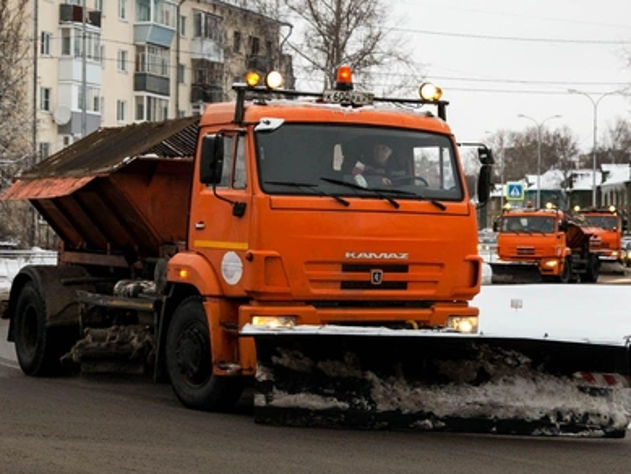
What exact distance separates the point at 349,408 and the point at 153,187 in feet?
13.3

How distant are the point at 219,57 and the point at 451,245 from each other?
2400 inches

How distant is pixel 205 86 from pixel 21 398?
56.2m

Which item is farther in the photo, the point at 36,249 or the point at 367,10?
the point at 367,10

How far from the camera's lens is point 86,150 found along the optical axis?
15.7 meters

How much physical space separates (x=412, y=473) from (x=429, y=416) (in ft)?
5.65

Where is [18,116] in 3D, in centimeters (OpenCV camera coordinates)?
(-1195, -487, 5519)

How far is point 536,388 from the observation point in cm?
1036

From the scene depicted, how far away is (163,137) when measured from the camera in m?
13.7

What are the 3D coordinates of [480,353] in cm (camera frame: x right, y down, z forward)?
(127, 89, 1042)

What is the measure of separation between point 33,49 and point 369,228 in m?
55.4

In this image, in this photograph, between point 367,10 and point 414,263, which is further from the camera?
point 367,10

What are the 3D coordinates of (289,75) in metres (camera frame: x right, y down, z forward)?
(-1.09, -6.77, 57.00)

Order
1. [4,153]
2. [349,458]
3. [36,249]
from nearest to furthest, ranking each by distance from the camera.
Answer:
1. [349,458]
2. [36,249]
3. [4,153]

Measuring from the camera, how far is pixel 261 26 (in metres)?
58.0

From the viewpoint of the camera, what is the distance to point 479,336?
10.3 metres

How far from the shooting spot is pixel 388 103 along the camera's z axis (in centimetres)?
1256

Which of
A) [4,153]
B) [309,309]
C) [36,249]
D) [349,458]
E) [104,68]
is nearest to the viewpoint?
[349,458]

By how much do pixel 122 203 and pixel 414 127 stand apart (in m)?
3.36

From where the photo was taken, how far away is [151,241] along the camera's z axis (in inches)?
540

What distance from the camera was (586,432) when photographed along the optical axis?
10.4 metres

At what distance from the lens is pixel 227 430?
10.6 meters

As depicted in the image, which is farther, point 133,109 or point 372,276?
point 133,109
